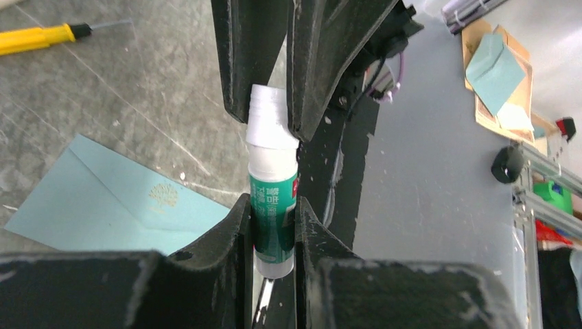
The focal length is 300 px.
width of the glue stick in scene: 2 cm
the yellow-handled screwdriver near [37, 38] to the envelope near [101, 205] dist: 19 cm
